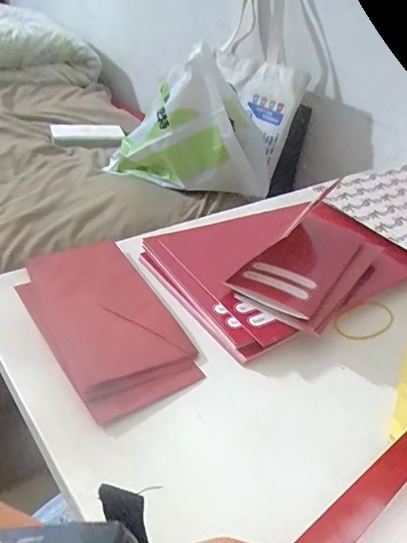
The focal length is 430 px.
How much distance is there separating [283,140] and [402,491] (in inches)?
28.59

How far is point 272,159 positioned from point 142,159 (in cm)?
26.1

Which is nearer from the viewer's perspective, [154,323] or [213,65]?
[154,323]

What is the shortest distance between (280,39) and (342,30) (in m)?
0.12

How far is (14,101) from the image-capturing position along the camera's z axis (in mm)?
1148

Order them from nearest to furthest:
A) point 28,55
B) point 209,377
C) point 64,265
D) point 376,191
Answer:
point 209,377 → point 64,265 → point 376,191 → point 28,55

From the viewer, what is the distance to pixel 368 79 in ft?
2.77

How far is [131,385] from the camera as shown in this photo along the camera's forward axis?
32.9 cm

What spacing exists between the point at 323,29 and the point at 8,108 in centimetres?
79.5

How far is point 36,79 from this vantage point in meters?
1.27

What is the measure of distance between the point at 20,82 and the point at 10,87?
5.8 centimetres

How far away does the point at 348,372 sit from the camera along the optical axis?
14.76 inches

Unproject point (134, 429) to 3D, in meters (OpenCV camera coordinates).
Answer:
(-0.049, 0.112, 0.309)

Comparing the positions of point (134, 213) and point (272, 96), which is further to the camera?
point (272, 96)

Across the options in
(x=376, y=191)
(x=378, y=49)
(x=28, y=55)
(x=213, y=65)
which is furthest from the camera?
(x=28, y=55)

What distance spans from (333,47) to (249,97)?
18.8 cm

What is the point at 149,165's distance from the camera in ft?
2.81

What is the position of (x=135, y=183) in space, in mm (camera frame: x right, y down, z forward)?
(-134, -174, 862)

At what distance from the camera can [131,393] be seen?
32.5 centimetres

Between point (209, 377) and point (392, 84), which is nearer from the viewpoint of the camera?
point (209, 377)

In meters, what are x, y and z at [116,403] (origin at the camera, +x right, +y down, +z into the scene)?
(-0.063, 0.096, 0.315)

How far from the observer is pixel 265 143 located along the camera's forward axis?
2.811 ft

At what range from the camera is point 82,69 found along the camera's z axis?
1.34m
